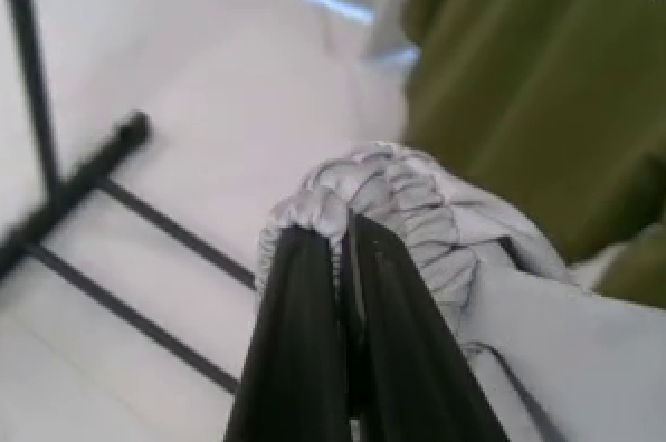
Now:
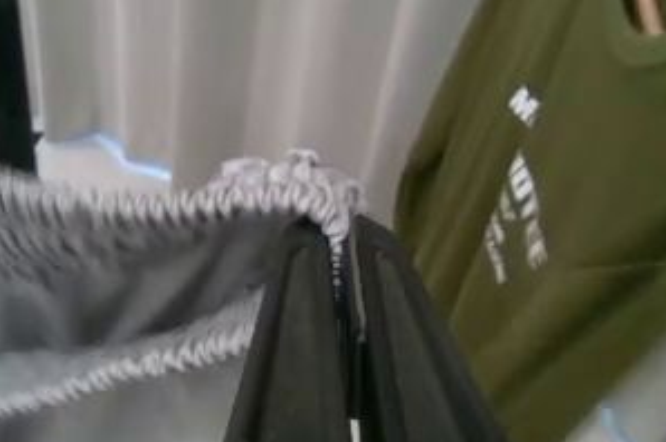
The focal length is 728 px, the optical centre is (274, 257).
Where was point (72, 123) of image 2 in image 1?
out of view
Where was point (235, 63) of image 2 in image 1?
out of view
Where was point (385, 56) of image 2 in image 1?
out of view
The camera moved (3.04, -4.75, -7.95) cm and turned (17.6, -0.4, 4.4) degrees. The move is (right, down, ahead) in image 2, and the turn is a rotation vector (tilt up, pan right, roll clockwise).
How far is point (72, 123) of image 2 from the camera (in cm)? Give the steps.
Same point in image 1: out of view, so can't triangulate
Depth ≈ 167.7 cm
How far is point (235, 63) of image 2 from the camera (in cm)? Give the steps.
Same point in image 1: out of view, so can't triangulate
Depth ≈ 133.0 cm
